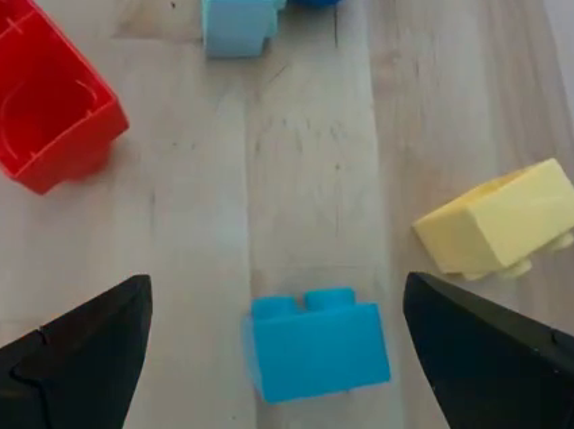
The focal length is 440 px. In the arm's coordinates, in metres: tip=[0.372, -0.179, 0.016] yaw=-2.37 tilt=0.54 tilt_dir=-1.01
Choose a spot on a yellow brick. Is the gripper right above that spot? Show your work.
Yellow brick: at (482, 232)
Going straight down, the gripper lands at: (275, 291)
Offset right in the picture ≈ 0.054 m
Offset up in the picture ≈ 0.015 m
Picture right, in the arm's axes = (cos(yaw), sin(yaw)) = (cos(-2.37), sin(-2.37)) = (-0.717, -0.697)
Picture up, in the arm's axes = (-sin(yaw), cos(yaw)) = (0.697, -0.717)
Move = offset right × picture right + offset up × picture up = 0.054 × (-0.717, -0.697) + 0.015 × (0.697, -0.717) = (-0.028, -0.048) m
New position = tip + move = (0.372, -0.179) + (-0.028, -0.048) = (0.344, -0.227) m
Distance to move = √((-0.028)² + (-0.048)²) = 0.056 m
Lined up (within 0.02 m)? 0.056 ≥ 0.02, so no
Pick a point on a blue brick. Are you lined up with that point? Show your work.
Blue brick: at (314, 346)
Going straight down, the gripper lands at: (275, 291)
Offset right in the picture ≈ 0.007 m
Offset up in the picture ≈ -0.013 m
Picture right, in the arm's axes = (cos(yaw), sin(yaw)) = (cos(-2.37), sin(-2.37)) = (-0.717, -0.697)
Picture up, in the arm's axes = (-sin(yaw), cos(yaw)) = (0.697, -0.717)
Move = offset right × picture right + offset up × picture up = 0.007 × (-0.717, -0.697) + (-0.013) × (0.697, -0.717) = (-0.014, 0.004) m
New position = tip + move = (0.372, -0.179) + (-0.014, 0.004) = (0.358, -0.175) m
Distance to move = √((-0.014)² + 0.004²) = 0.015 m
Lined up (within 0.02 m)? 0.015 < 0.02, so yes
